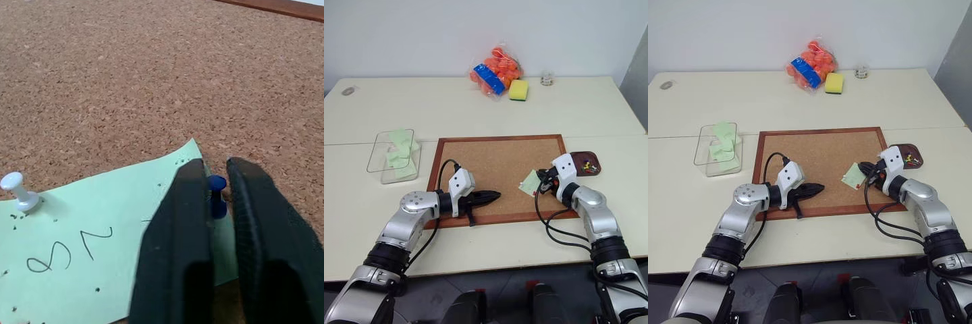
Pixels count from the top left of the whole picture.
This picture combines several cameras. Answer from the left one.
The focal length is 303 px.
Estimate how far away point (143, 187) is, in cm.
10.7
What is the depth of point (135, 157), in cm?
11.7
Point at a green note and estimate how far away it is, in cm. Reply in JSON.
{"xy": [98, 248], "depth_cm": 9.2}
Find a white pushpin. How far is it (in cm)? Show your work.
Position in the image: (18, 189)
Opposite edges: (7, 175), (33, 208)
Size in pixels = sqrt((33 - 7)**2 + (208 - 175)**2) = 42 px
Actual size ~ 1.4 cm
Distance = focal length * actual size / size in pixels = 303 * 1.4 / 42 = 10.1 cm
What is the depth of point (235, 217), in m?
0.084
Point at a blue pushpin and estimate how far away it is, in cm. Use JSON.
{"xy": [215, 188], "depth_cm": 9.4}
